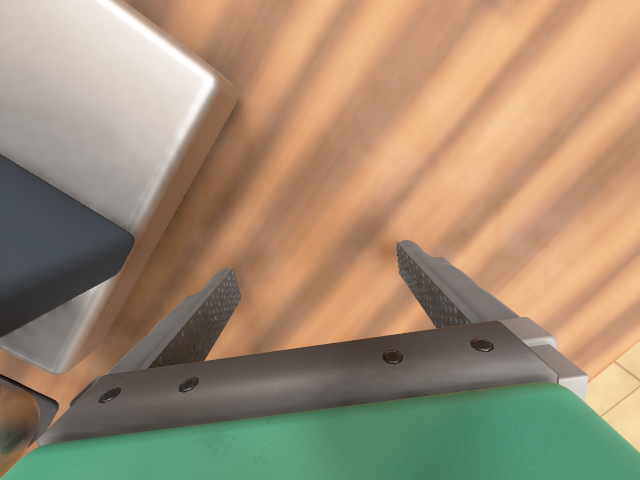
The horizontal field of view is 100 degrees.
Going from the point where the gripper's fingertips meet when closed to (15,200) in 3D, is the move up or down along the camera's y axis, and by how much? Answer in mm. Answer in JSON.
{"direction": "up", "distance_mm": 38}

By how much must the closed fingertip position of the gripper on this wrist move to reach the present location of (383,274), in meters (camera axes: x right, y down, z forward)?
(0.050, 0.005, 0.018)

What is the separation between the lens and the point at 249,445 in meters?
0.048

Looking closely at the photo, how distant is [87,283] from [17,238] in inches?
1.29

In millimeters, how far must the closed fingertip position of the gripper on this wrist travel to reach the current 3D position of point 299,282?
27

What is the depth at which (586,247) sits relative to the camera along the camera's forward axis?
19.5 cm

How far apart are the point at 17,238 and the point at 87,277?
29mm

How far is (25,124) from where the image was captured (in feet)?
0.456

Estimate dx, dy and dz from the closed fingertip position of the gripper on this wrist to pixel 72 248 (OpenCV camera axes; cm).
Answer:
(-10.2, -1.8, -7.1)

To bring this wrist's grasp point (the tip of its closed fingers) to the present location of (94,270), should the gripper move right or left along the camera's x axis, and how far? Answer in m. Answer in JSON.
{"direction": "left", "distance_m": 0.102}

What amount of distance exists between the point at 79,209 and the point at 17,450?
10.9cm

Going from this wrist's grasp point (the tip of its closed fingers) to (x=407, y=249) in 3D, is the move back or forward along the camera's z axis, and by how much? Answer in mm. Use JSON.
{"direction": "back", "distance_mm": 24}

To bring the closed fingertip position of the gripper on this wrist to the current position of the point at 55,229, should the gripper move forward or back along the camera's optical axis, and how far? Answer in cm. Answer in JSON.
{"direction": "back", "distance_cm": 6.8}

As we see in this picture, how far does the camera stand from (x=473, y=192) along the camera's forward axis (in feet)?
0.608

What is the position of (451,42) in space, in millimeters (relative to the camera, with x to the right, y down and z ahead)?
(79, -118, 161)

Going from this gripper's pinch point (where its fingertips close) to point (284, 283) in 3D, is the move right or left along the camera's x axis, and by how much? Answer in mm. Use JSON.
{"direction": "left", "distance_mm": 25}

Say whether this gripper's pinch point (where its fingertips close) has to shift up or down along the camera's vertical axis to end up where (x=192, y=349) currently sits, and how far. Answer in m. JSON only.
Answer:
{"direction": "down", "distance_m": 0.028}

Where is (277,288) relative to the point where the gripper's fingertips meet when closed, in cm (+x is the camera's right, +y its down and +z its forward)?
(-3.0, 1.6, 2.3)

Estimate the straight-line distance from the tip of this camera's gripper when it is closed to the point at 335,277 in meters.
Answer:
0.025

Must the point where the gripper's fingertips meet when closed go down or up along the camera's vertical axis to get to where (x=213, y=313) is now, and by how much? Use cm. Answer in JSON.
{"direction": "down", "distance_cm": 1.9}
